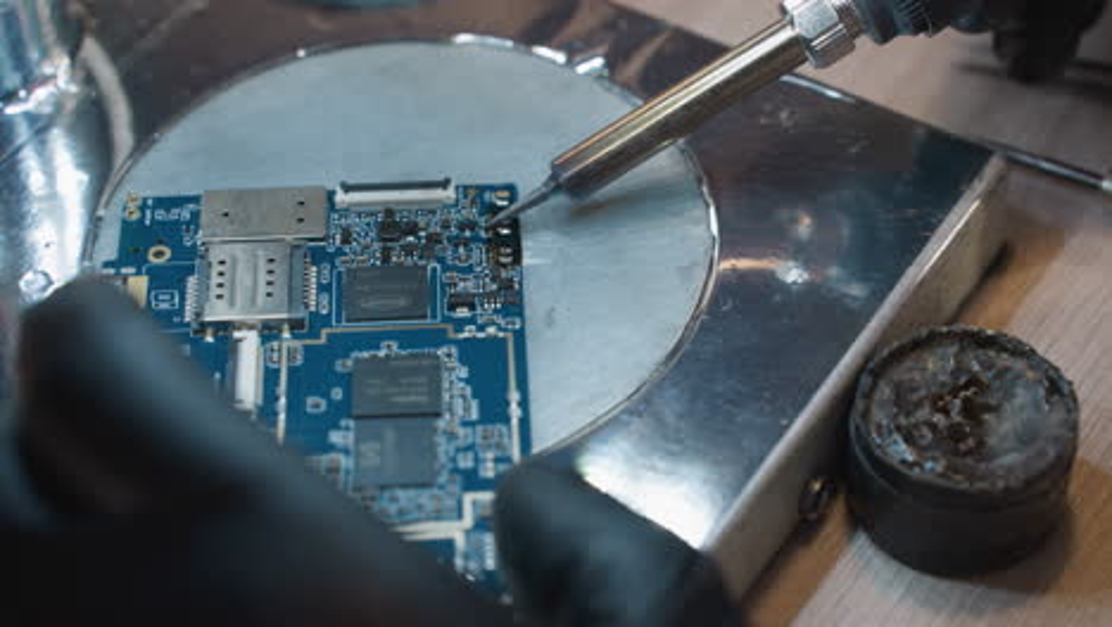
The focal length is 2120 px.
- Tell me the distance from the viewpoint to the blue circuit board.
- 0.288 m
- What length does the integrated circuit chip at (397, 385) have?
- 0.012 m
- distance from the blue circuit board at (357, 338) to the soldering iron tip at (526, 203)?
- 0.032 m
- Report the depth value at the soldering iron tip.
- 0.300 m
